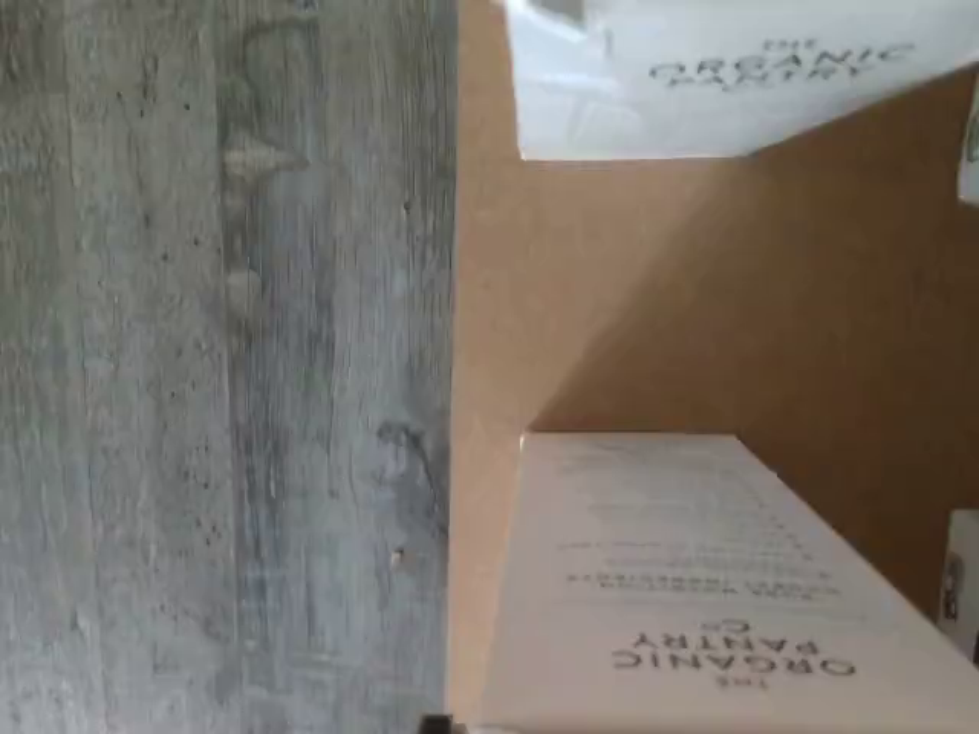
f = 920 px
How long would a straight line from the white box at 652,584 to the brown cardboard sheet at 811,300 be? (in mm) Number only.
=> 153
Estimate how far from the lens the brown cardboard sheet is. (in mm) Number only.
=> 273
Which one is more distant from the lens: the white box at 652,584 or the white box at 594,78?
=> white box at 652,584
